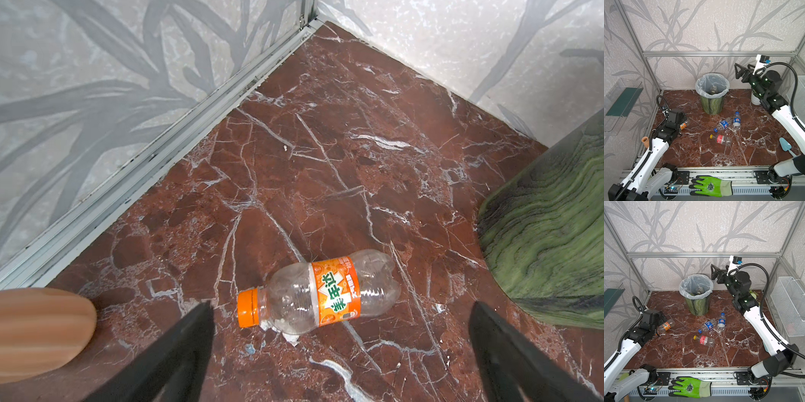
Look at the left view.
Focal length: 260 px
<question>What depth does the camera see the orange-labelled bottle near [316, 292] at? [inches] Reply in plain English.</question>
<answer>Approximately 9.5in.</answer>
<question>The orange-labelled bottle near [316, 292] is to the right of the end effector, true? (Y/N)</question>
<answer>N</answer>
